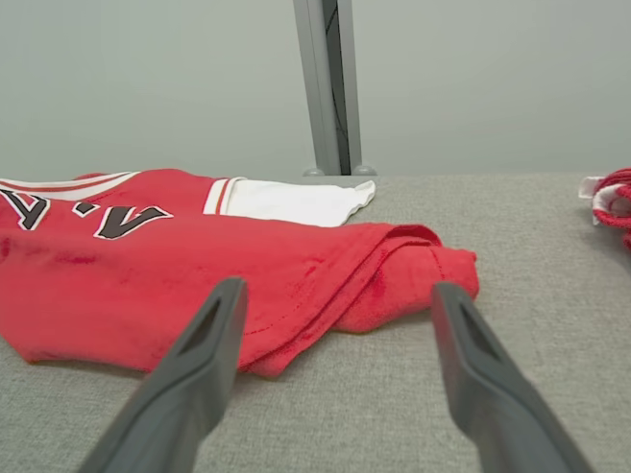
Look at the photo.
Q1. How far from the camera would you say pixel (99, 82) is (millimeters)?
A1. 724

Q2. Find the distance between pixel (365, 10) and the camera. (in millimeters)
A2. 608

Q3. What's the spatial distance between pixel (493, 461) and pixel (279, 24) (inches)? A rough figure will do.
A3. 26

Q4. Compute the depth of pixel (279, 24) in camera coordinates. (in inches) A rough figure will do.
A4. 25

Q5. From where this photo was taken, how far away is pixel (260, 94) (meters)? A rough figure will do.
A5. 0.68

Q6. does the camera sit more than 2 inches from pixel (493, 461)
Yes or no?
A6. yes

